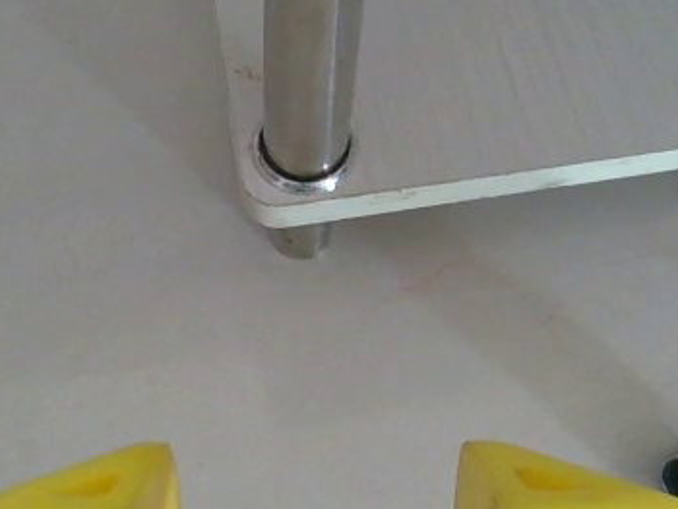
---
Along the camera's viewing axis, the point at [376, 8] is 24.6 cm out.
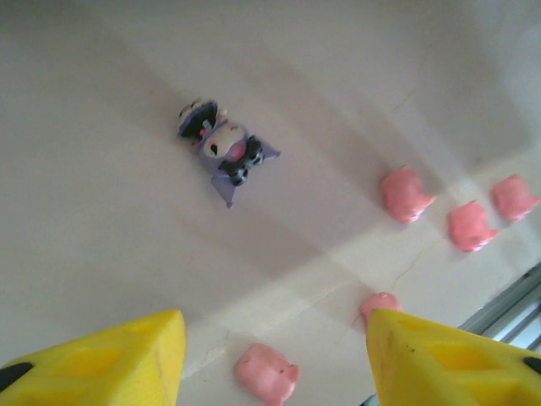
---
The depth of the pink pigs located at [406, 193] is 27.3 cm.
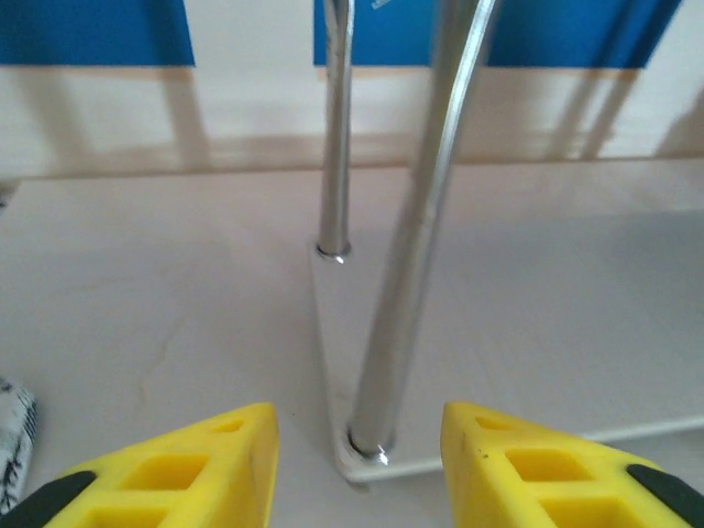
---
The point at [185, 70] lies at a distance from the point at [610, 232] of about 45.5 cm.
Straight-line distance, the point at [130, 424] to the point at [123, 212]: 25.4 cm.
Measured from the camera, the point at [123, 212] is 47.5 cm away.
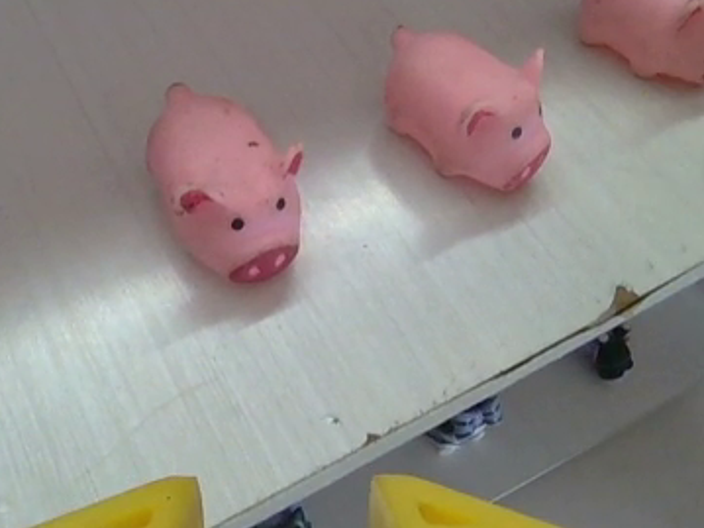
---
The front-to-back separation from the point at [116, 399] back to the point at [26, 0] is 5.8 cm.
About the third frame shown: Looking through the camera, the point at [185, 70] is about 45.2 cm away.
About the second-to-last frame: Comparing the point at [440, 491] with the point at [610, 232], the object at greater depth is the point at [610, 232].
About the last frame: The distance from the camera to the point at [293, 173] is 17.7 cm.
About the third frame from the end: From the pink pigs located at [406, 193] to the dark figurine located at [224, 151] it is 15.8 cm.
